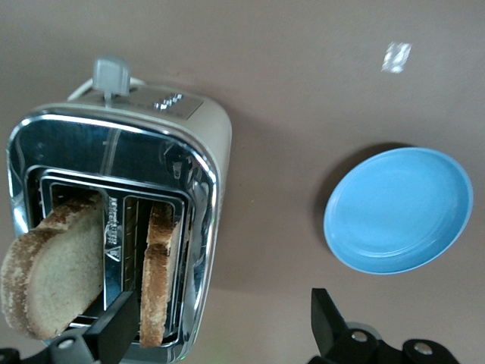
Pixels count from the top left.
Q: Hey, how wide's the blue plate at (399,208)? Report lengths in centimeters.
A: Close to 20.0 cm.
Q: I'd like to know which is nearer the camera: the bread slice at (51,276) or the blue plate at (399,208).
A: The bread slice, it seems.
